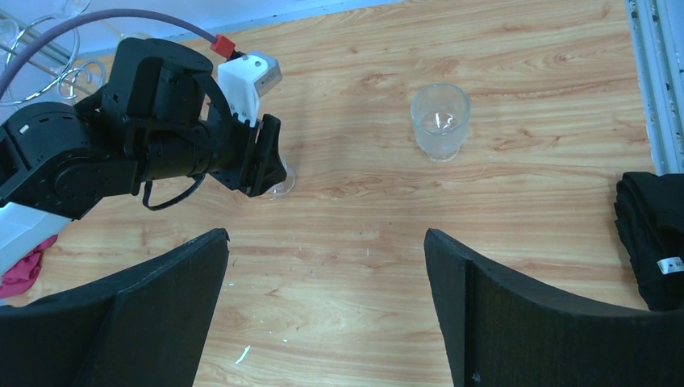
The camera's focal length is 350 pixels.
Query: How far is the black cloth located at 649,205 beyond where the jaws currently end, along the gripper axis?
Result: 0.146 meters
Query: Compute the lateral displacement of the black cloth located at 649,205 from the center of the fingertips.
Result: right: 0.338 meters
